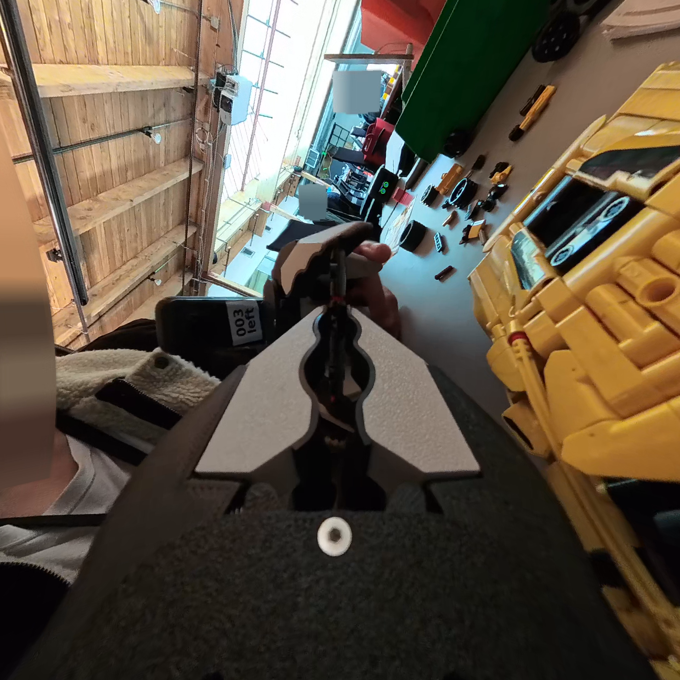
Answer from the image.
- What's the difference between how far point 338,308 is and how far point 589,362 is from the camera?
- approx. 6.3 centimeters
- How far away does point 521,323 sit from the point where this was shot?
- approx. 9.7 centimeters
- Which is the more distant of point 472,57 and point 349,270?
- point 472,57
